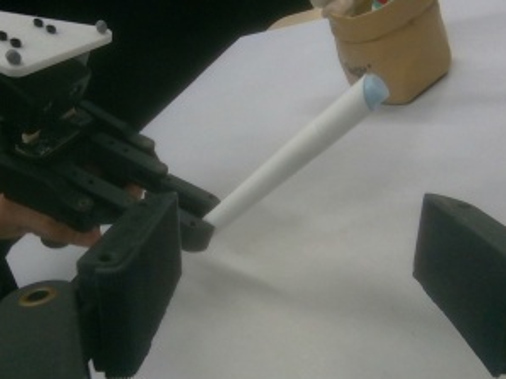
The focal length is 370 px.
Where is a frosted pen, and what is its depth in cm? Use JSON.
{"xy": [369, 92], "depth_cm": 13.2}
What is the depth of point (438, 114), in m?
0.256
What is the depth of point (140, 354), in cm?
7.2
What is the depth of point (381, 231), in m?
0.211
